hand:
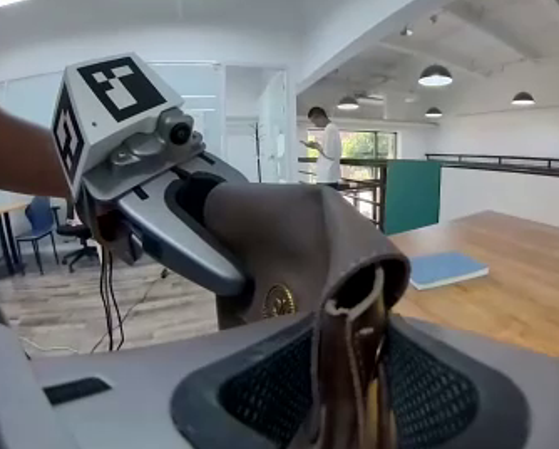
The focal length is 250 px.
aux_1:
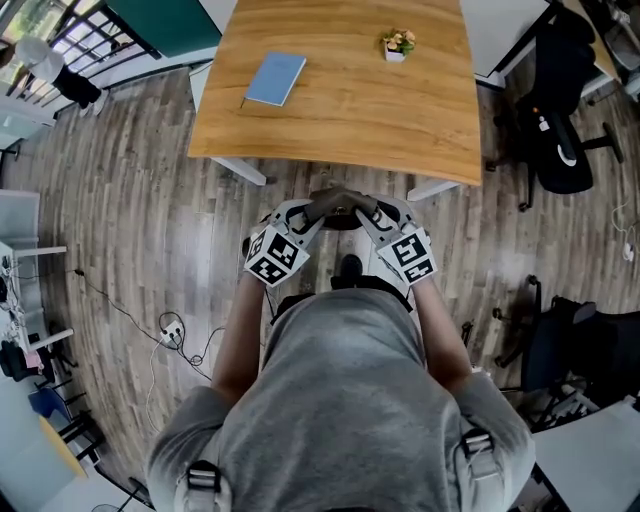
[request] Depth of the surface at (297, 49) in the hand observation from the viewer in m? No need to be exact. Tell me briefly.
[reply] Maybe 3.4 m.
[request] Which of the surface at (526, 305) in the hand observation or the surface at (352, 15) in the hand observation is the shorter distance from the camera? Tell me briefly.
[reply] The surface at (526, 305) in the hand observation is closest.
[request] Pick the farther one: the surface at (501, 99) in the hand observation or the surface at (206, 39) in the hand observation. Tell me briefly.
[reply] The surface at (501, 99) in the hand observation, I'd say.
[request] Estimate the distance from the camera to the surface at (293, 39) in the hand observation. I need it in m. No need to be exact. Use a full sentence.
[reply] The camera is 3.3 m from the surface at (293, 39) in the hand observation.
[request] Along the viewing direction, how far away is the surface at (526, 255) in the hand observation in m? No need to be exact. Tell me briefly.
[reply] Somewhere near 0.5 m.
